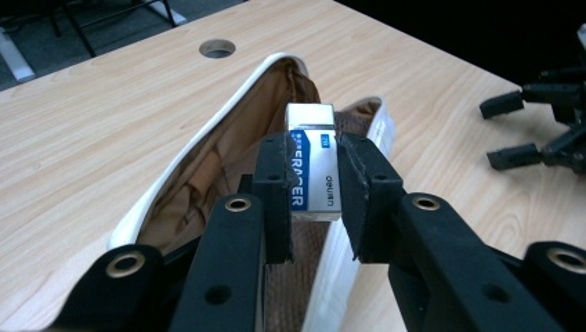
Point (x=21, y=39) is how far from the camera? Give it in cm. Approx. 171.8 centimeters
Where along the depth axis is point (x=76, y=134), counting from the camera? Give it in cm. Approx. 29.8 centimeters
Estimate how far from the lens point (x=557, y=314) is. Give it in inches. Approx. 2.2 inches
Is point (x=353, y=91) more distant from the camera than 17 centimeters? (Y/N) Y
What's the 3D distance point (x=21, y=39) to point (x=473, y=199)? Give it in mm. Approx. 2377 millimeters
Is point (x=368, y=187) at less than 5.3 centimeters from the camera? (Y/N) N
